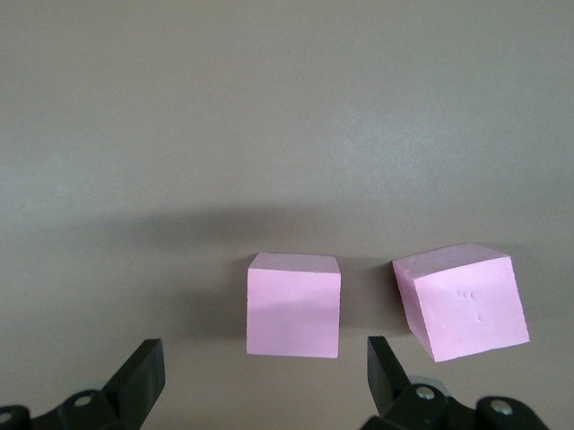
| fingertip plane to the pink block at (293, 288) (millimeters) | 65 |
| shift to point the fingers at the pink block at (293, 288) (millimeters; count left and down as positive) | -14, -5 |
